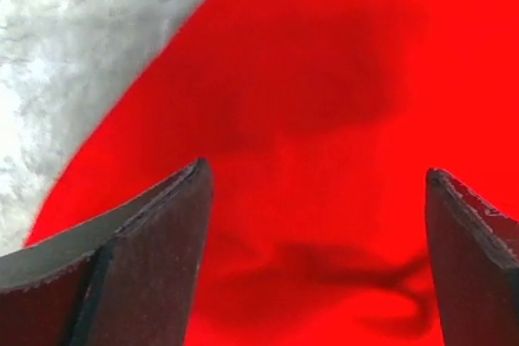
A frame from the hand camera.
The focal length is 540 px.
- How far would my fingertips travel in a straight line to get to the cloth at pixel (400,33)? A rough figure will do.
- 7 cm.
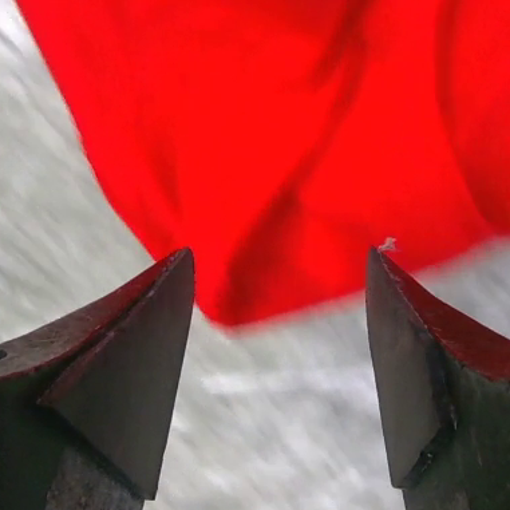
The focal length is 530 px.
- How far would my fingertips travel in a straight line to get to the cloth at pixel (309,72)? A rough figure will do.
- 8 cm.
